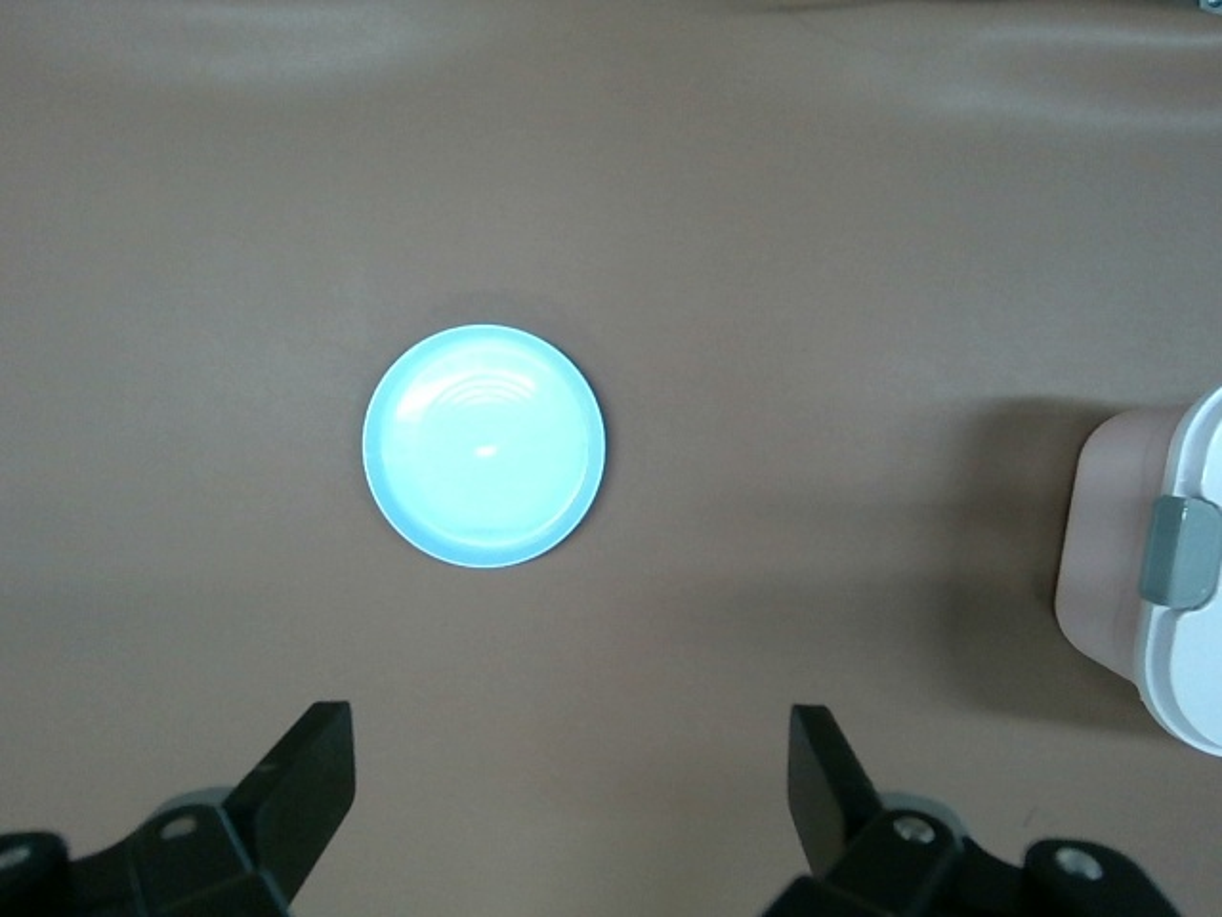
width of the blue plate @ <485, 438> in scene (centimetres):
18.5
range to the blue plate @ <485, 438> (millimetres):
576
